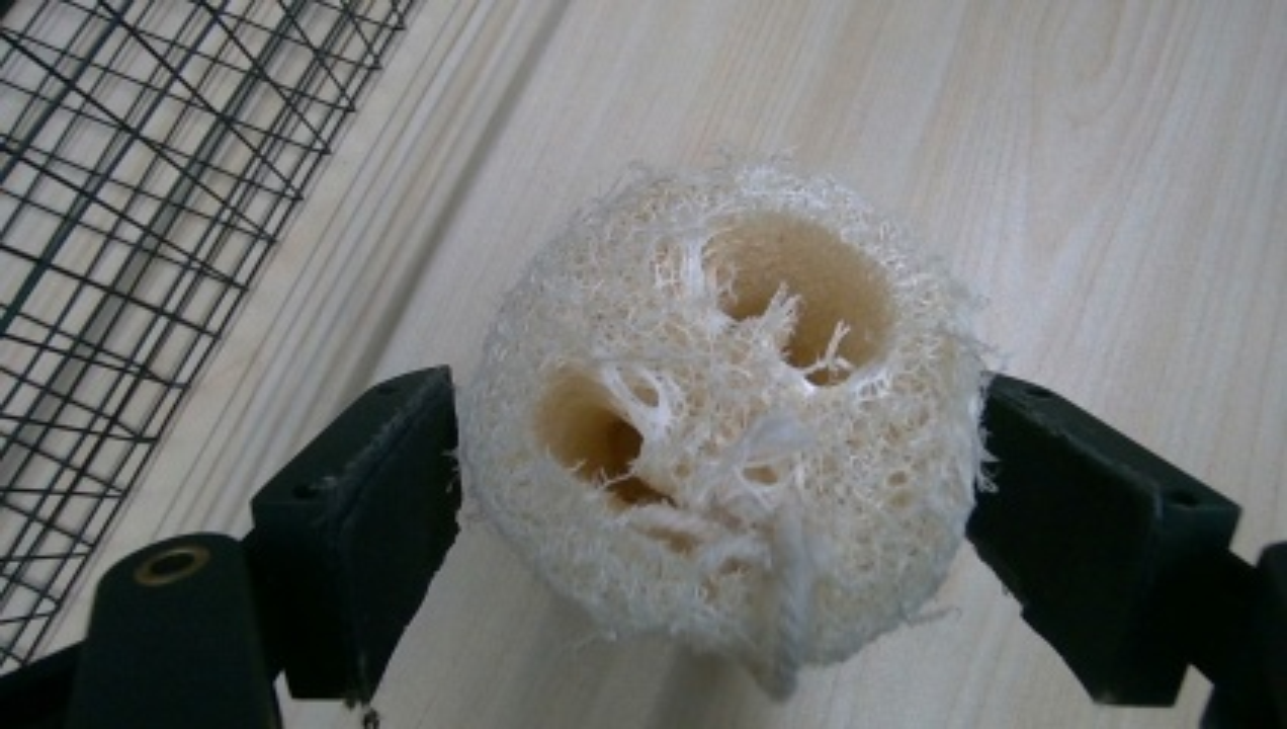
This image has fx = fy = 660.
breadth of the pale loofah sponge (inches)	2.4
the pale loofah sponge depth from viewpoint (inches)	2.9
